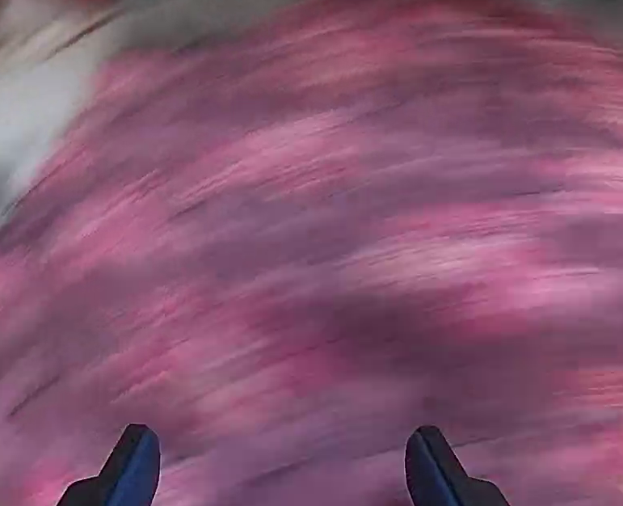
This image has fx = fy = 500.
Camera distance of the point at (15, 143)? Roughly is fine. 13 inches
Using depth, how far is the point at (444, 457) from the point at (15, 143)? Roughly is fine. 15 inches
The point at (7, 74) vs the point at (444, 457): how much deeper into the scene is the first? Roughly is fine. 14 inches
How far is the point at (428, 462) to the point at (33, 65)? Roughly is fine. 21 inches
